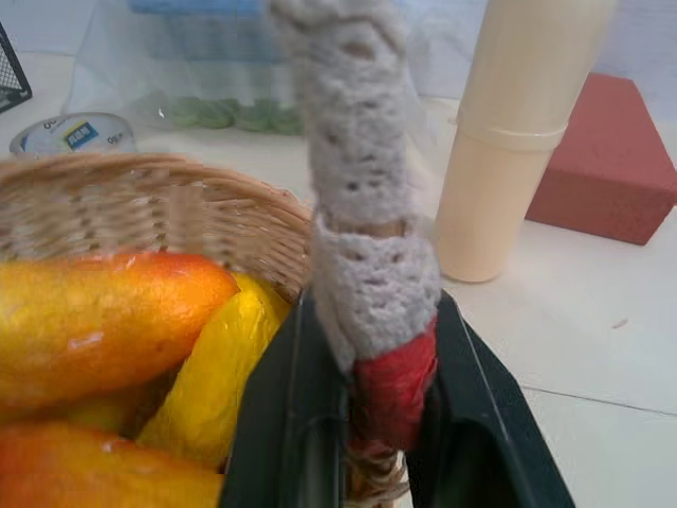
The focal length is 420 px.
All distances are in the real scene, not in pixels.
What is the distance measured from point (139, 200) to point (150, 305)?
0.061m

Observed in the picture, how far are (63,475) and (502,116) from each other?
0.236 m

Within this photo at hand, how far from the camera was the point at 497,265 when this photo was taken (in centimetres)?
28.7

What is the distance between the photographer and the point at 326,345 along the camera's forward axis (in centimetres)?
6.5

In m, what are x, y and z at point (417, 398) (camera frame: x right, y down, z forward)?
(0.012, 0.021, 0.061)

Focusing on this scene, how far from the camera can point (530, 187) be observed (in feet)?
0.808

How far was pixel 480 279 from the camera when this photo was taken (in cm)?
29.4

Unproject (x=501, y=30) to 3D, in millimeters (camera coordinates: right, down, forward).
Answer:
(81, -105, 196)

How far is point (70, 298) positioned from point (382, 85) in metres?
0.141

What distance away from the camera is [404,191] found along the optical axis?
0.063 m

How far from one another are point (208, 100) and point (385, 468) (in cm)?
40.2

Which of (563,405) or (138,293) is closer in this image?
(138,293)

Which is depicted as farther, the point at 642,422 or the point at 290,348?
the point at 642,422

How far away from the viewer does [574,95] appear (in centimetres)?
21.4

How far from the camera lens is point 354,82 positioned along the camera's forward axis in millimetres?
61

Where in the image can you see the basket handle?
(366, 254)

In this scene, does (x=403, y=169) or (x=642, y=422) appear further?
(x=642, y=422)

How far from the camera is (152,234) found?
206mm
